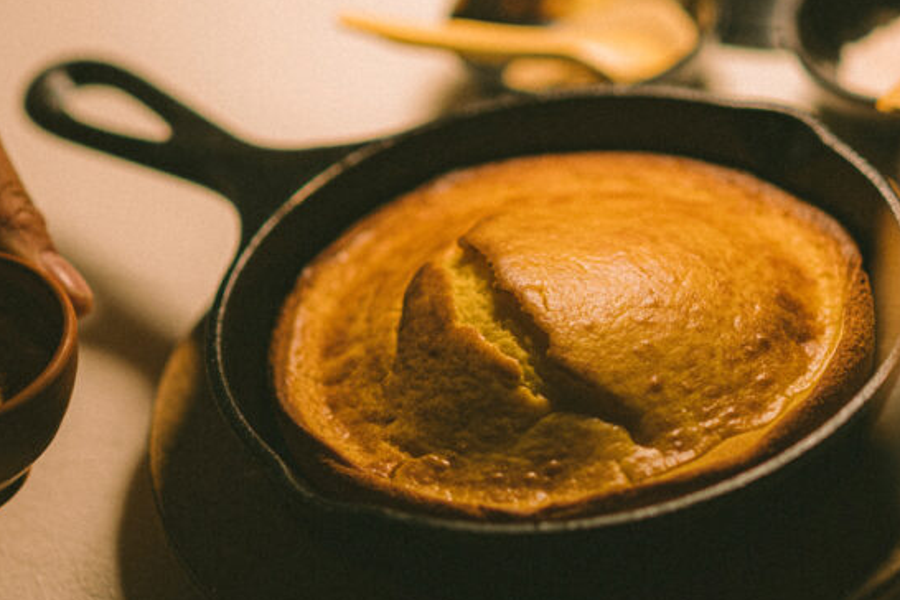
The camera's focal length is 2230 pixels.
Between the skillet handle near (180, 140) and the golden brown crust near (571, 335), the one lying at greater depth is the skillet handle.
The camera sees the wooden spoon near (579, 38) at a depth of seventy-seven centimetres.
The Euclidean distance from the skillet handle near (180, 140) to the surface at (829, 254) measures twenty centimetres.
